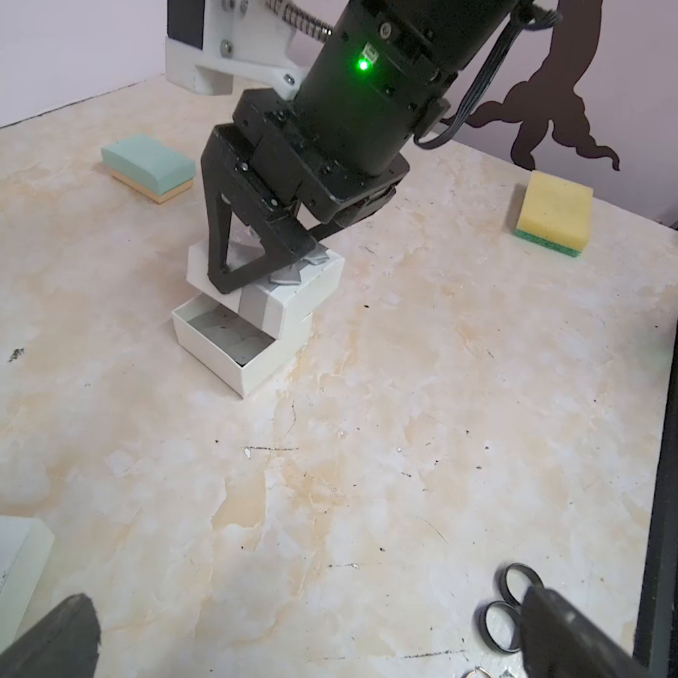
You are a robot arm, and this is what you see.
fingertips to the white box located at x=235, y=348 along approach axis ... 21.3 cm.
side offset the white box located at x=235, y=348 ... 4.7 cm to the left.
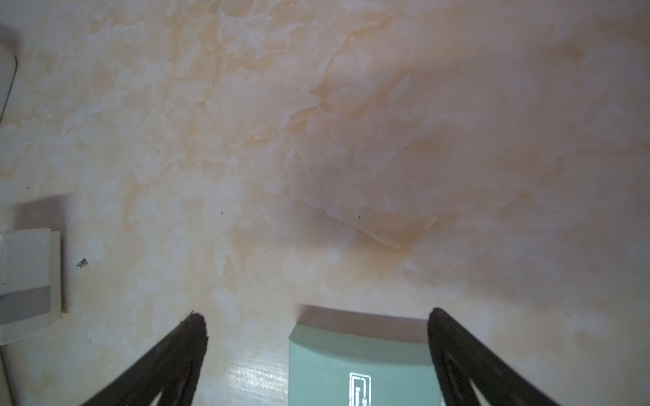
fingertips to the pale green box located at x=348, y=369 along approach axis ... 0.6 cm.
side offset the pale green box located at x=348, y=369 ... 1.6 cm to the right.
